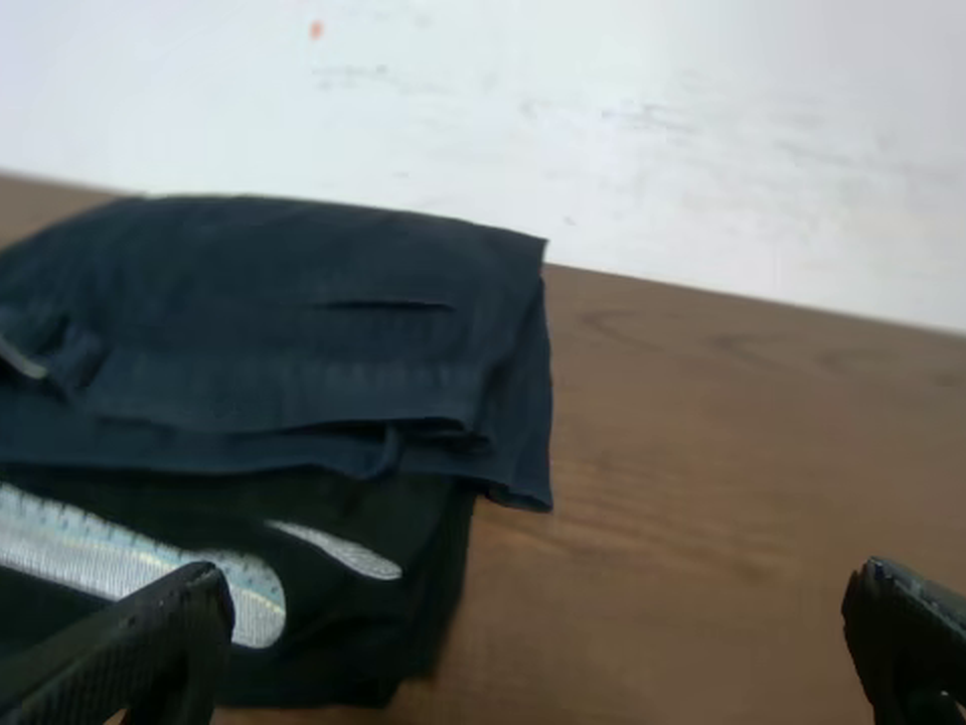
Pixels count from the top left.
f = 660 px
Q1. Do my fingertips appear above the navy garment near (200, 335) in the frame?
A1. No.

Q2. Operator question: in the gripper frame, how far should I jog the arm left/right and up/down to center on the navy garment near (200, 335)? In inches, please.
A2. Left: 6.1 in / down: 1.8 in.

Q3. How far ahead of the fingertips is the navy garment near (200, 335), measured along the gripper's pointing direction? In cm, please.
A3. Approx. 20.0 cm.

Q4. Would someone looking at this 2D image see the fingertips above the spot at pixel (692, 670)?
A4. Yes.

